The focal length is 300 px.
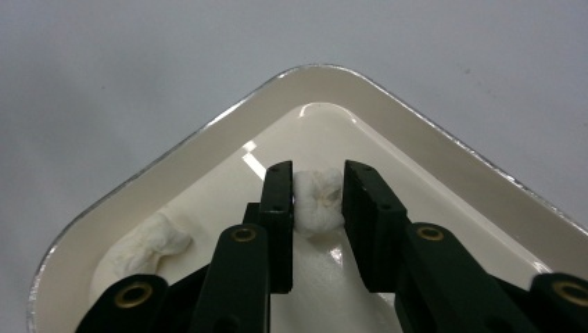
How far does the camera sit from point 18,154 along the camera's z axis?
6.04 inches

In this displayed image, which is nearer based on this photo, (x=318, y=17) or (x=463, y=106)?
(x=463, y=106)

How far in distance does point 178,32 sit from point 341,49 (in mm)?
103

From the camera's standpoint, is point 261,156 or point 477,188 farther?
point 261,156

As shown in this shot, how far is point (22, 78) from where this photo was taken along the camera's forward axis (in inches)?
7.16

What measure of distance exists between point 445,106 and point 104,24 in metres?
0.22

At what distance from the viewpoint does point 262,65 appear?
0.546ft

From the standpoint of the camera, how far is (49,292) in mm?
103

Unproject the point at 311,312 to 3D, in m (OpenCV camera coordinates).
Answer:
(0.006, 0.050, 0.103)

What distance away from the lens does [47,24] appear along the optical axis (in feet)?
0.68

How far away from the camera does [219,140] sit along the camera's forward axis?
131 millimetres

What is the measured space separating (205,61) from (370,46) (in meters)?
0.09

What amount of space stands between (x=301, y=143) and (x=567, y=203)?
10.6 centimetres

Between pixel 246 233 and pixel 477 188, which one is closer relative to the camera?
pixel 246 233

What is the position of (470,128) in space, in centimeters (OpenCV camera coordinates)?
(7.9, -1.7, 13.4)

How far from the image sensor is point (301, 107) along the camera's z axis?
0.478 feet

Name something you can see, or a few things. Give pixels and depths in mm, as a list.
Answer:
- shallow cream tray (388, 117): 127 mm

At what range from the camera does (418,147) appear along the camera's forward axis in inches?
4.81
